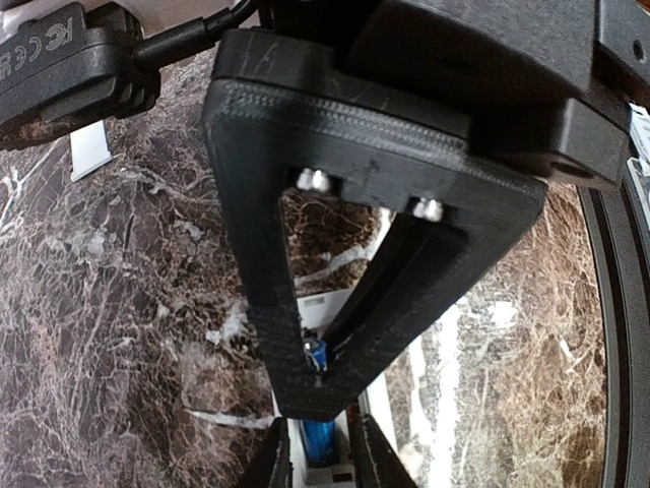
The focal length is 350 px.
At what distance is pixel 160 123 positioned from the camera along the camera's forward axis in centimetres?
17.3

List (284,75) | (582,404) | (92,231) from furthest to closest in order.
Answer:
(92,231), (582,404), (284,75)

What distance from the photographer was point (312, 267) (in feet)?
0.455

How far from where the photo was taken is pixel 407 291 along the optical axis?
72mm

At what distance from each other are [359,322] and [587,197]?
161 millimetres

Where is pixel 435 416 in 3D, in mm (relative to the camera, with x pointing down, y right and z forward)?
(63, 44, 114)

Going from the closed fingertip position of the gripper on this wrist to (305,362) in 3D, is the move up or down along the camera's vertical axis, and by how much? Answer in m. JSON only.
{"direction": "up", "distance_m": 0.027}

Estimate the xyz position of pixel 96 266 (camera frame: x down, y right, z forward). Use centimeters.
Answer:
(1.0, -10.2, 13.9)

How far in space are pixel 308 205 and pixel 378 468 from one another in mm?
109

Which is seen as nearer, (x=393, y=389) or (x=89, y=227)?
(x=393, y=389)

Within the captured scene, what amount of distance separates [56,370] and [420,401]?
0.511 feet

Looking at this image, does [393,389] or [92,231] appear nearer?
[393,389]

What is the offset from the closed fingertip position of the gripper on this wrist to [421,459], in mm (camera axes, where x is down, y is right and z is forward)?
(24, 36, 15)

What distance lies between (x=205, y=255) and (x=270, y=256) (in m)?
0.086

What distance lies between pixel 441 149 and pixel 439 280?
0.027 meters

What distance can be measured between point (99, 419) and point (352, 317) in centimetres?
11.4

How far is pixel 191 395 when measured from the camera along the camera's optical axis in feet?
0.387

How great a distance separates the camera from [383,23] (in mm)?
31

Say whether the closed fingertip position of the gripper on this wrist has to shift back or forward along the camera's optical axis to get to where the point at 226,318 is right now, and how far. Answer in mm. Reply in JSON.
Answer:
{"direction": "forward", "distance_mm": 38}

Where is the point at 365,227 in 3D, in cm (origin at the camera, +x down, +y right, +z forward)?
(-0.8, 2.0, 14.5)

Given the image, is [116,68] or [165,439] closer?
[116,68]

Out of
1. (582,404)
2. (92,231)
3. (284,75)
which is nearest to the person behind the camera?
(284,75)

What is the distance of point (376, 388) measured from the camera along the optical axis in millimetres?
117

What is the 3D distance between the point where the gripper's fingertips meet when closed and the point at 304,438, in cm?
1.0

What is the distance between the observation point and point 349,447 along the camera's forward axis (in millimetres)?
96

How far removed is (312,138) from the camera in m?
0.051

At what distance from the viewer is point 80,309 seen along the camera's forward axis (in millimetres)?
131
